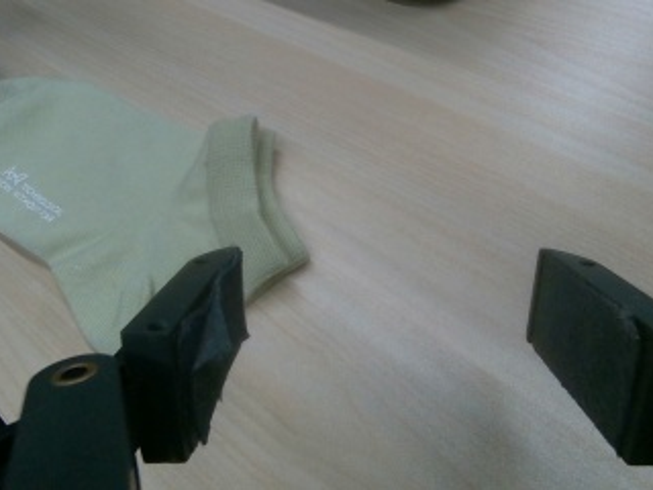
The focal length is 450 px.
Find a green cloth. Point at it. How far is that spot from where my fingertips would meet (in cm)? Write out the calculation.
Where the fingertips would meet: at (381, 270), depth ≈ 11.2 cm
Green cloth: at (119, 194), depth ≈ 18.8 cm
Forward = object depth - fingertip depth = 18.8 - 11.2 = 7.6 cm
Right of the fingertips ≈ -10.5 cm
Down from the fingertips ≈ -2.8 cm
Straight-line distance = √(forward² + right² + down²) = √(7.6² + (-10.5)² + (-2.8)²) = 13.3 cm
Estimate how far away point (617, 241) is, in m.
0.15
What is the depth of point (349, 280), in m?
0.15
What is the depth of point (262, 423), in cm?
13.1
